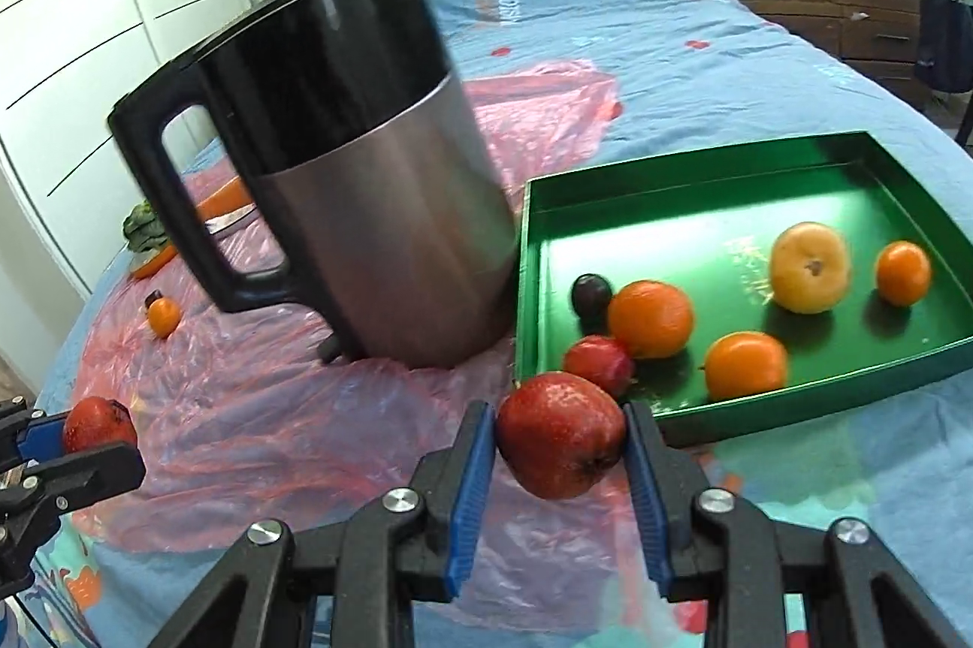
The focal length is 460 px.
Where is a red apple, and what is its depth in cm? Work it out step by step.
Pixel: (560, 431)
Opposite edges: (514, 476), (602, 390)
Apparent size = √((602 - 514)² + (476 - 390)²) = 123 px
Physical size ≈ 3.1 cm
Depth = focal length × physical size / apparent size = 460 × 3.1 / 123 = 11.6 cm
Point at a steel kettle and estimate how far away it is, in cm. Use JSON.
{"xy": [334, 99], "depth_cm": 17.3}
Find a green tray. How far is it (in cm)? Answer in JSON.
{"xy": [697, 221], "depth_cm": 32.6}
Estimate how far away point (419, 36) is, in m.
0.190
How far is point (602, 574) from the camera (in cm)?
16.6
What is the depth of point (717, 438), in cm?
20.7
